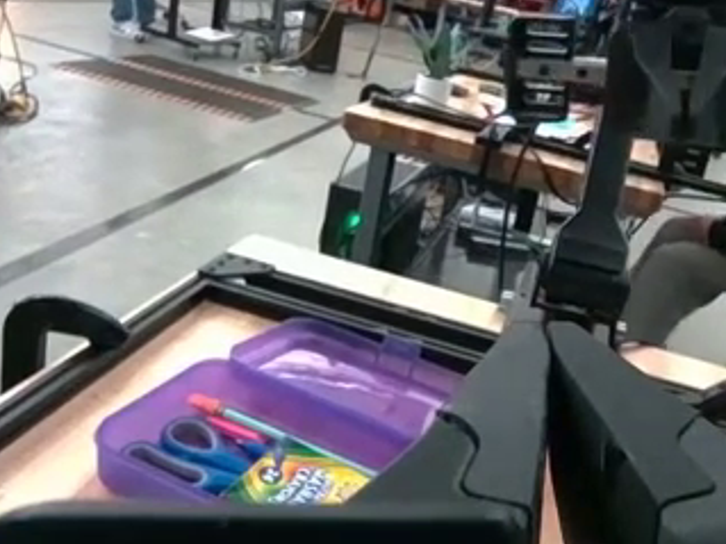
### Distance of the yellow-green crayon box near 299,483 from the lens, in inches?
20.5 in

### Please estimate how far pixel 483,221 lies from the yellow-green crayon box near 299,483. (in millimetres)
2509 mm

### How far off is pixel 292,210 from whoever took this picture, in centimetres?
342.8 cm

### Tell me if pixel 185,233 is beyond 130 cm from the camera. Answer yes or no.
Yes

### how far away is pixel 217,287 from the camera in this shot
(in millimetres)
802 mm

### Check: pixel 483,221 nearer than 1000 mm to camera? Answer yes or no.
No

